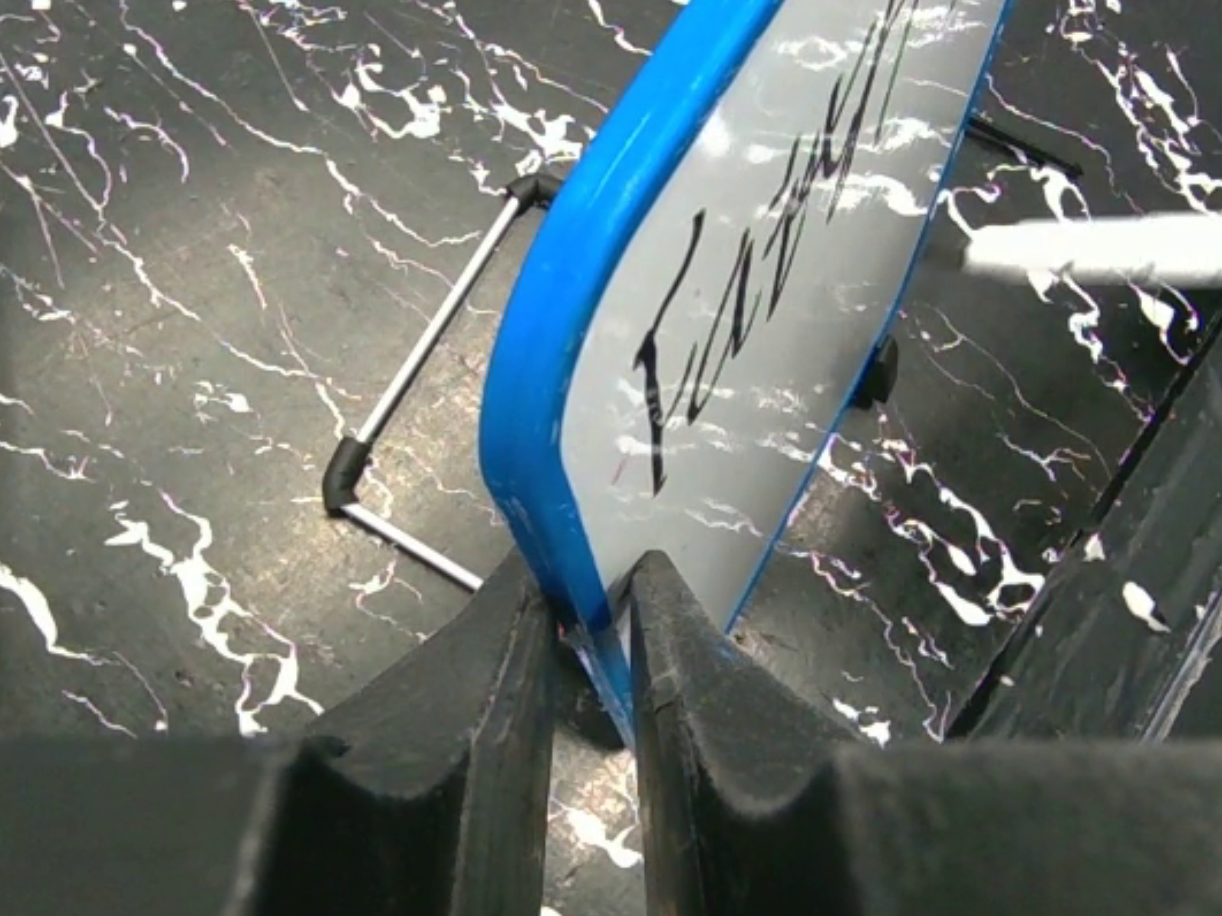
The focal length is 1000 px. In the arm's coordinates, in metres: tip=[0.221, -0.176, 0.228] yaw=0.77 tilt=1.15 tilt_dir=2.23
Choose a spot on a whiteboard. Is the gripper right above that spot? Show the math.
Whiteboard: at (735, 226)
Where the gripper would land: (589, 561)
Error right in the image ≈ 0.002 m
Error up in the image ≈ 0.027 m
Image right, in the arm's axes = (cos(yaw), sin(yaw)) = (cos(0.77), sin(0.77)) = (0.718, 0.696)
Image up, in the arm's axes = (-sin(yaw), cos(yaw)) = (-0.696, 0.718)
Move = error right · image right + error up · image up = 0.002 · (0.718, 0.696) + 0.027 · (-0.696, 0.718) = (-0.017, 0.021) m
New position = tip + move = (0.221, -0.176) + (-0.017, 0.021) = (0.204, -0.155) m
Length of the move = √((-0.017)² + 0.021²) = 0.027 m
Lined up (within 0.02 m)? 0.027 ≥ 0.02, so no
